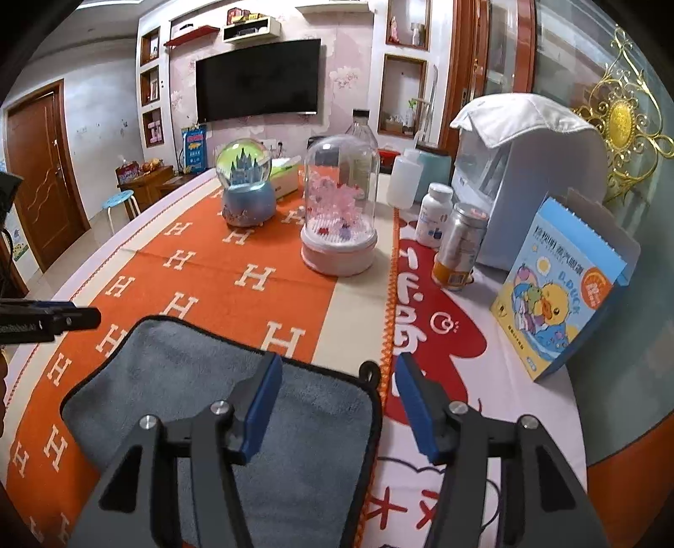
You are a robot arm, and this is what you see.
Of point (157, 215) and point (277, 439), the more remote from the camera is point (157, 215).
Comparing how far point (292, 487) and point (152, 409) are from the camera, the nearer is point (292, 487).
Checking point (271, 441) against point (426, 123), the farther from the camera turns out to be point (426, 123).
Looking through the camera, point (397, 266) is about 14.5 inches away.
